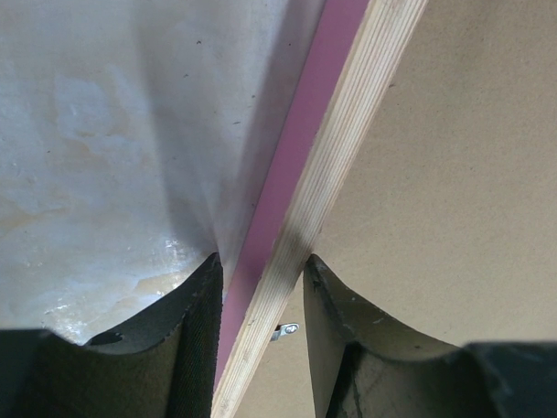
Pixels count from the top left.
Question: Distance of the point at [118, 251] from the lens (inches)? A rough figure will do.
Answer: 5 in.

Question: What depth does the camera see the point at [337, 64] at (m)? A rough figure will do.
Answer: 0.10 m.

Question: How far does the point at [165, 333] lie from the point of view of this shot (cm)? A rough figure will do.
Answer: 8 cm.

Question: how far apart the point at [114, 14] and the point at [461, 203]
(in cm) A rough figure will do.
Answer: 15 cm.

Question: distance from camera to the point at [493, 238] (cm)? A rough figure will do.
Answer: 20 cm.

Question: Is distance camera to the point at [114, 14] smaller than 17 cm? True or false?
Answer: True.

